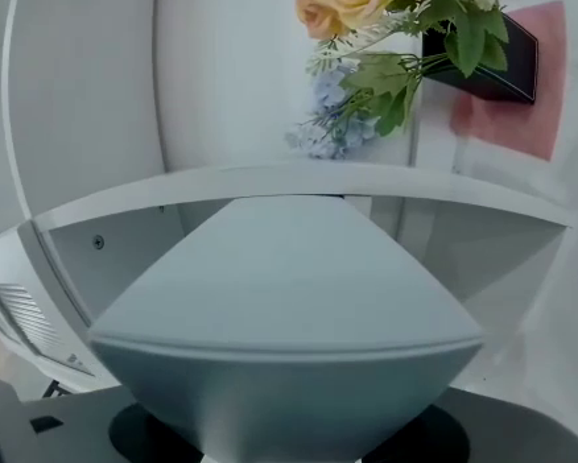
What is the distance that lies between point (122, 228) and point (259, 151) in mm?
236

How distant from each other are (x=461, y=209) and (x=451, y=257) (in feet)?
0.278

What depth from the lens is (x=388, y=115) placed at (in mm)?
217

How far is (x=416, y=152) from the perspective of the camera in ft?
0.990

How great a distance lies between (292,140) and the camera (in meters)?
0.250

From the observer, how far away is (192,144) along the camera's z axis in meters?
0.330

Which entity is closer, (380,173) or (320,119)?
(380,173)

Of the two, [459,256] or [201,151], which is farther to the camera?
[201,151]

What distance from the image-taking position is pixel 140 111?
26.3cm

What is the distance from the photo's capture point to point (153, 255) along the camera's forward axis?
0.887 feet

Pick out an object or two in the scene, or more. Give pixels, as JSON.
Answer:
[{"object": "panel", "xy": [285, 315]}]

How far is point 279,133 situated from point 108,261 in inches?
11.89

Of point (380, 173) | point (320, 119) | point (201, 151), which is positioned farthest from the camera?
point (201, 151)

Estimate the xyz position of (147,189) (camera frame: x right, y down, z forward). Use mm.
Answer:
(-81, -27, 102)

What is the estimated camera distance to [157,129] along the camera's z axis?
315mm

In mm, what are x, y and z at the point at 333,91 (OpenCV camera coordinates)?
(53, -173, 226)

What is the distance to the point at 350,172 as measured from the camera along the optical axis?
100mm

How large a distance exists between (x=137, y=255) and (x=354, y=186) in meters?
0.279
